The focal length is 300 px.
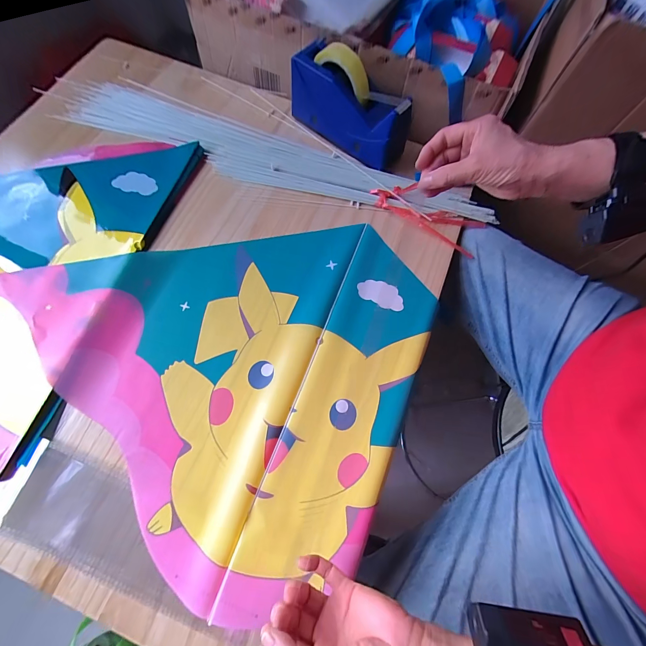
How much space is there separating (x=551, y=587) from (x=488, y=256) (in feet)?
1.34

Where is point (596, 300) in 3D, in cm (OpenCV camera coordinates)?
(37.6, -3.1, 41.8)

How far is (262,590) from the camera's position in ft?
1.06

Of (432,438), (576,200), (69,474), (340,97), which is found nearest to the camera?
(576,200)

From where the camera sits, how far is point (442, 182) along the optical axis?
33.5cm

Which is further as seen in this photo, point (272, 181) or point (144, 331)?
point (272, 181)

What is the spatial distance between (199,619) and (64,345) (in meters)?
0.35

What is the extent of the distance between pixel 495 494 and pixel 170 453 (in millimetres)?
413

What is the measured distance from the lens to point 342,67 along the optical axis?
0.47 meters

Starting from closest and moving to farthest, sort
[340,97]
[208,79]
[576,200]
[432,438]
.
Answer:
[576,200] < [340,97] < [208,79] < [432,438]

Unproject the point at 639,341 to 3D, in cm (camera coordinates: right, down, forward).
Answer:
(32.2, 1.9, 30.9)

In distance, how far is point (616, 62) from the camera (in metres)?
0.41

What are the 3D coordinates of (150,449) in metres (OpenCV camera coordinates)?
(-0.208, 0.153, 0.367)

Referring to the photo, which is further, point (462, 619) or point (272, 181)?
point (272, 181)

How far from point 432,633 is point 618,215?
37.9 centimetres

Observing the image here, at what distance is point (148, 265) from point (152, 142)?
0.850ft

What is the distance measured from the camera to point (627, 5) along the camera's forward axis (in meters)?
0.41

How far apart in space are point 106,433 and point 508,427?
1.876 feet

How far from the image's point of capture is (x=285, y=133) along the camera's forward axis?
0.56m

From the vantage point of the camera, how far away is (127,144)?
1.726 feet

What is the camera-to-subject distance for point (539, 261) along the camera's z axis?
46.1 centimetres

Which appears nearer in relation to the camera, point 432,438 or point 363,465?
point 363,465

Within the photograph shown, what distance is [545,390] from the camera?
416 millimetres
